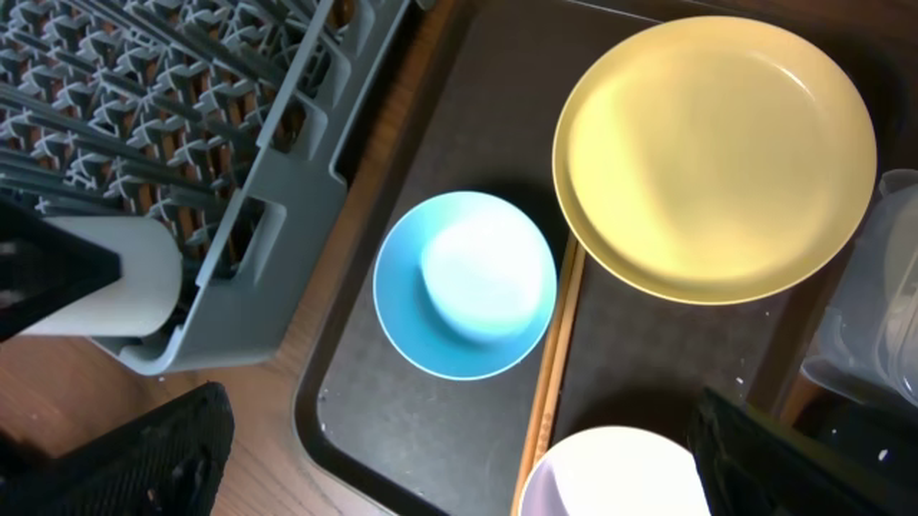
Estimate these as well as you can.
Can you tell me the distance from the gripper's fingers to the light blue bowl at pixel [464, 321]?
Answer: That's about 24.2 centimeters.
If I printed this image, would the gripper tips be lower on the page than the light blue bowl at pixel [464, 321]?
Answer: Yes.
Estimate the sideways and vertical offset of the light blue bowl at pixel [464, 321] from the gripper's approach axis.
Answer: You'd move 0.5 centimeters to the right and 11.2 centimeters down.
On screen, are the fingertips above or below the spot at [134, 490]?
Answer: The fingertips appear above the spot at [134, 490] in the image.
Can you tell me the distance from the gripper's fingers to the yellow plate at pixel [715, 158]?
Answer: That's about 29.0 centimeters.
